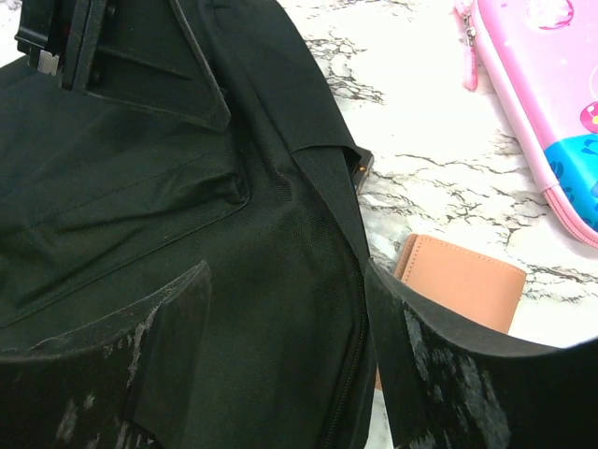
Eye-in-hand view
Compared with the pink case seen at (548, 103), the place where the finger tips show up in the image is lower.
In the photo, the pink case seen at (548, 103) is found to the right of the gripper.
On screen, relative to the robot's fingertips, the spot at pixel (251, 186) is higher.
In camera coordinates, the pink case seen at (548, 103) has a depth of 23 cm.
